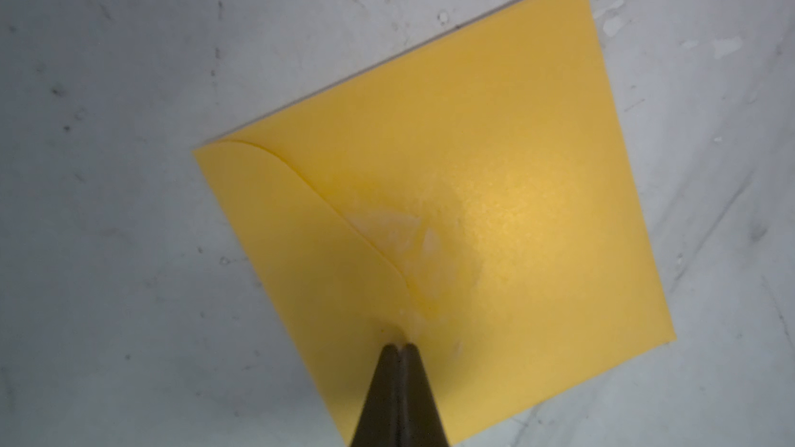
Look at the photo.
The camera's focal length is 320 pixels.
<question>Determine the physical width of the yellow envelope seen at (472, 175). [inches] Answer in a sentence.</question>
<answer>Width-wise, the yellow envelope seen at (472, 175) comes in at 4.3 in.</answer>
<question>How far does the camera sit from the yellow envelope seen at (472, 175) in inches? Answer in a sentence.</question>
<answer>Relative to the camera, the yellow envelope seen at (472, 175) sits at a depth of 3.6 in.</answer>
